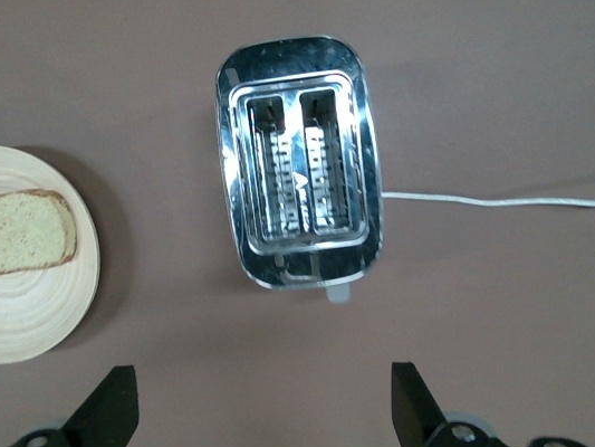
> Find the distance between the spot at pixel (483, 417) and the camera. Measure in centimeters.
Close to 64.2 centimeters.
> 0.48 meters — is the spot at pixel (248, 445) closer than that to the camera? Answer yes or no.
No
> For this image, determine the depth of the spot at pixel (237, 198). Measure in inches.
I'd estimate 17.2 inches.
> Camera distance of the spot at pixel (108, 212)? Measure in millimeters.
The camera is 626 millimeters from the spot at pixel (108, 212).
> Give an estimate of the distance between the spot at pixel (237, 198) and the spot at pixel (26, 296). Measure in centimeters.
Looks like 39.7 centimeters.
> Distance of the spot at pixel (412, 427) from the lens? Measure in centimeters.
It's 12.6 centimeters away.
